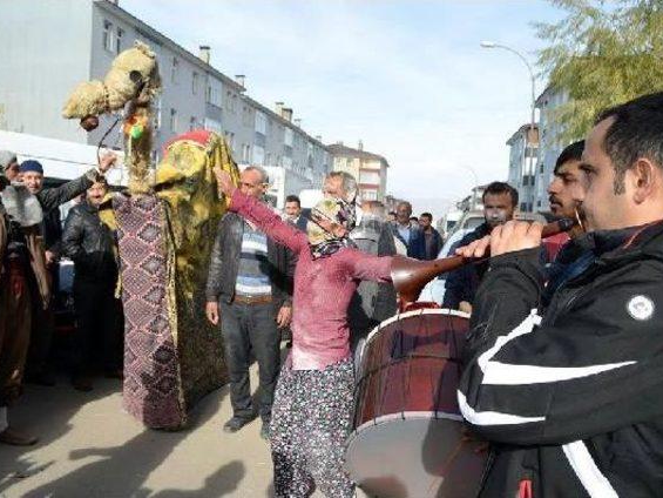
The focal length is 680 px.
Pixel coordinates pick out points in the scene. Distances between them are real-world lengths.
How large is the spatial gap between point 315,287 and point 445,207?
244 feet

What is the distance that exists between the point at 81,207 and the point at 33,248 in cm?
119

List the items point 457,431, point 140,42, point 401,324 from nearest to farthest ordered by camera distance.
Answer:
point 457,431
point 401,324
point 140,42

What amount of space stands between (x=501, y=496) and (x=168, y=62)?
4098 centimetres

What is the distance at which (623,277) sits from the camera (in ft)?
4.24

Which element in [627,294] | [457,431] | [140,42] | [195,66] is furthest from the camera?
[195,66]

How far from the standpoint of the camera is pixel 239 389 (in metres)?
5.55

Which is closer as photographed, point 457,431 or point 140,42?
point 457,431

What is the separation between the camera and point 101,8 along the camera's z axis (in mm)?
32252

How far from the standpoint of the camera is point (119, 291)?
209 inches

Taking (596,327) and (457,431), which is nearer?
(596,327)

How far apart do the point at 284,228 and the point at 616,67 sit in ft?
26.1

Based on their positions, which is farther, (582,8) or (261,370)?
(582,8)

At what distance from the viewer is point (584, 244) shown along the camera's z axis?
1505 millimetres

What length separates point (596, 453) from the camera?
1316 mm

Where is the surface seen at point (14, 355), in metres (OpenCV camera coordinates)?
(-2.30, 0.77, 4.91)

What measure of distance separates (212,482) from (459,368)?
8.76 ft

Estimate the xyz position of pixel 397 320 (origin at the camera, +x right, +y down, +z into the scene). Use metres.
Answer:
(0.26, 0.28, 2.65)

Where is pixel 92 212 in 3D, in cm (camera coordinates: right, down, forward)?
(-228, -35, 644)

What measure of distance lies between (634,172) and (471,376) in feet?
1.78

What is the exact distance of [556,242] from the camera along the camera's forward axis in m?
4.11

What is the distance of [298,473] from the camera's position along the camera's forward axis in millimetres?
3375

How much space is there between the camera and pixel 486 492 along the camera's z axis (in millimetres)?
1519
